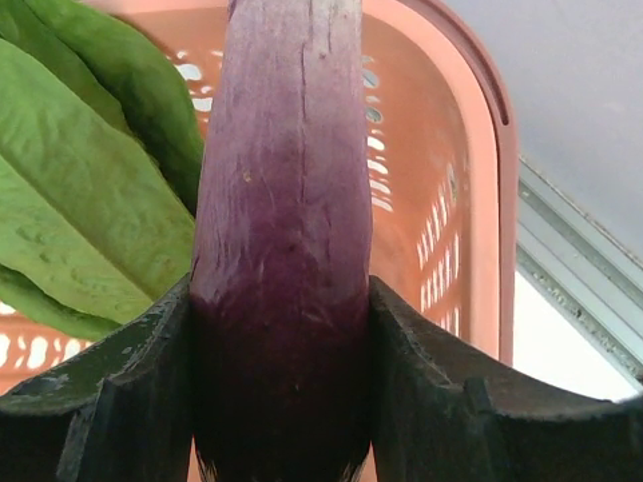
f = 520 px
- From where this photo was taken, how far away is pixel column 250, row 202?
- 10.4 cm
- From where this photo was taken, how far away is pixel column 254, row 435?
- 10.3 cm
- From where this photo was taken, how far away is pixel column 16, row 257?
- 16.1 cm
